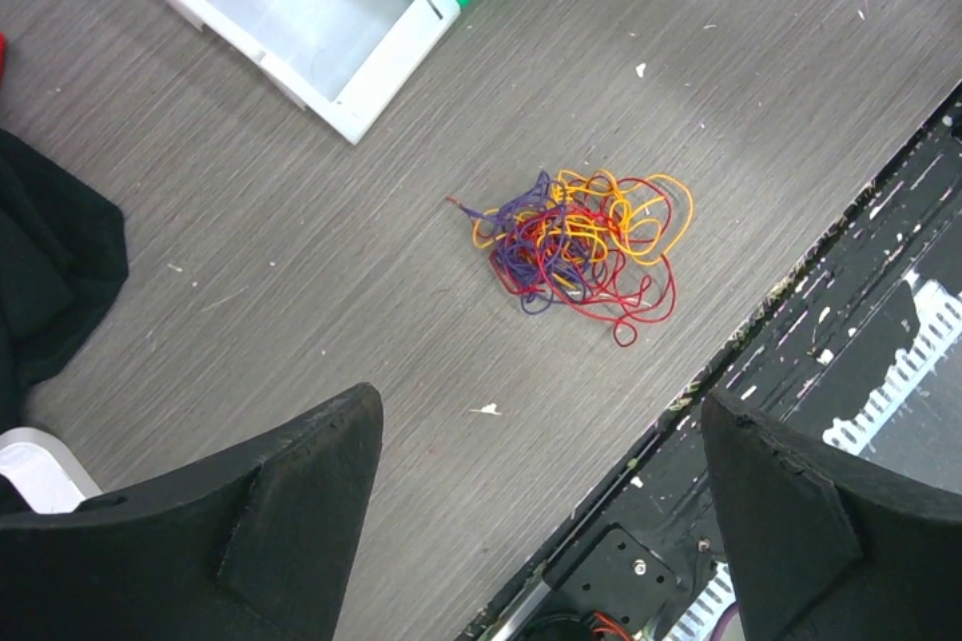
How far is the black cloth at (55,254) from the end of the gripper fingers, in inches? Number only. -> 14.7
